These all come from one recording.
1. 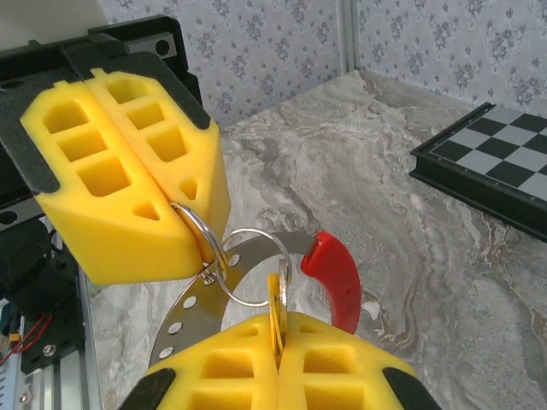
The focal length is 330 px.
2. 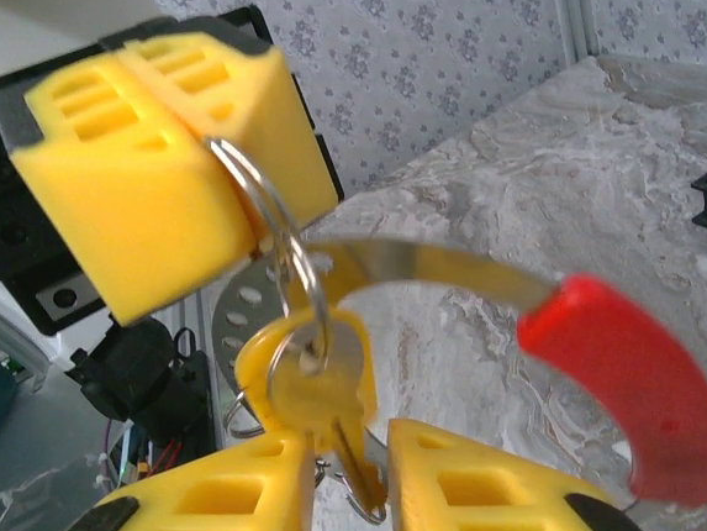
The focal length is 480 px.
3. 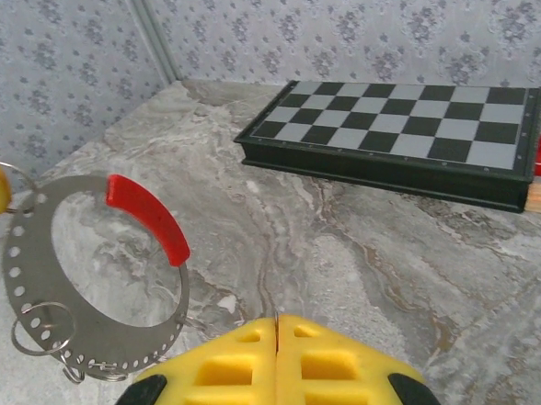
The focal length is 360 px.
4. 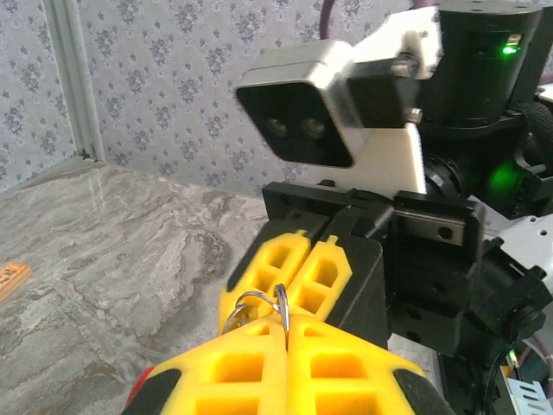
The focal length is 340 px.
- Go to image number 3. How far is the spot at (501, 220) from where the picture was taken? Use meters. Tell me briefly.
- It's about 0.355 metres away.
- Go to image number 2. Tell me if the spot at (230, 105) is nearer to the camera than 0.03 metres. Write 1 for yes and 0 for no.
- 0
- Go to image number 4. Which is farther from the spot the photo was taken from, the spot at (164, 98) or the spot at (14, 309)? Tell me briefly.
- The spot at (164, 98).
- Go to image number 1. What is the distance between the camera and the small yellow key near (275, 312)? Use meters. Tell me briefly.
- Approximately 0.075 metres.
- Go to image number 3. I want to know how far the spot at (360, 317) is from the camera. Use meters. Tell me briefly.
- It's roughly 0.321 metres from the lens.
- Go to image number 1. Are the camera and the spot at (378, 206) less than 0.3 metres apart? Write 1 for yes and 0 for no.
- 0
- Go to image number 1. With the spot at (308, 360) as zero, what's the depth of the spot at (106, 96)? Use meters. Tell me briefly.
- Around 0.027 metres, I think.
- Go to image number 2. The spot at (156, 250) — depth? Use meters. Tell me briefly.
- Roughly 0.073 metres.
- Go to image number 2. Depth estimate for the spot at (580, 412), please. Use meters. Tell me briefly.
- Roughly 0.355 metres.
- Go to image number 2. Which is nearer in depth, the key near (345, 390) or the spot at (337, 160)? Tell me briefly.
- The key near (345, 390), I think.
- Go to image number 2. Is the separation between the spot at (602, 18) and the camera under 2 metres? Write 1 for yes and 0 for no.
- 1
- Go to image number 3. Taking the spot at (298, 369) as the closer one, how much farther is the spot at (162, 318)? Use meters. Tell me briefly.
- Just about 0.306 metres.
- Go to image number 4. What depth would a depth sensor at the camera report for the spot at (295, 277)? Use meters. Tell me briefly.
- The camera is 0.127 metres from the spot at (295, 277).
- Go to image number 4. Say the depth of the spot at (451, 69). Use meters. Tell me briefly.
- Close to 0.159 metres.
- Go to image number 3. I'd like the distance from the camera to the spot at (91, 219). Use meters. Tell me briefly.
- Approximately 0.533 metres.
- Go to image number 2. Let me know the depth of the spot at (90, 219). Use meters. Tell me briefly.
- Roughly 0.073 metres from the viewpoint.
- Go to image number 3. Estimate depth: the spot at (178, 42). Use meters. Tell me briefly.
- Around 0.829 metres.
